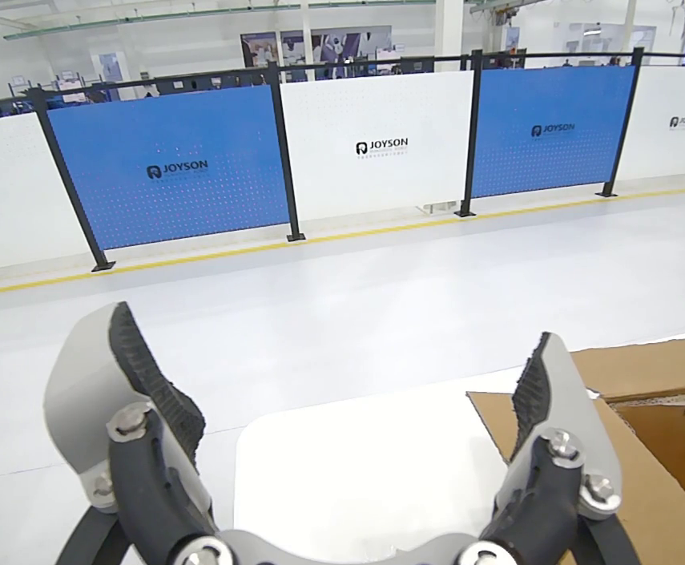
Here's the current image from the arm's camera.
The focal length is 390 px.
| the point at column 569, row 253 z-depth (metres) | 2.37 |
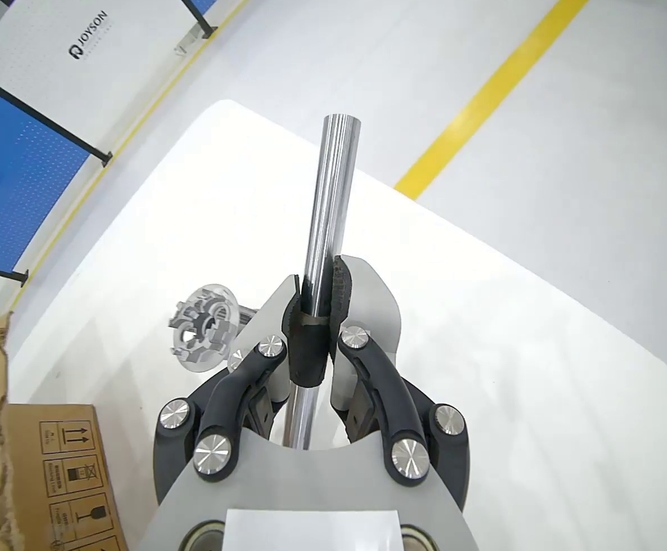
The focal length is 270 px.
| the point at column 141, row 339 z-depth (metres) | 0.28 |
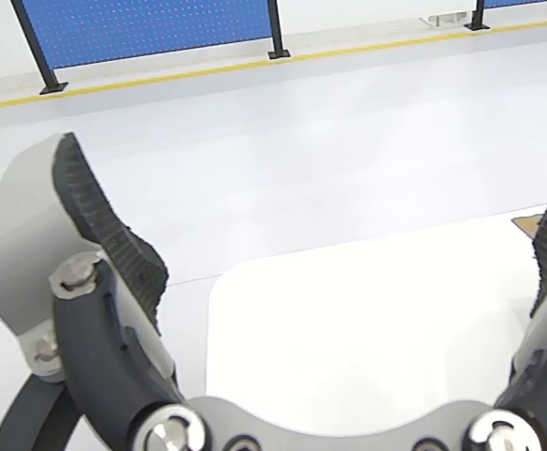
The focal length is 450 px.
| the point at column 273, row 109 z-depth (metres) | 2.28 |
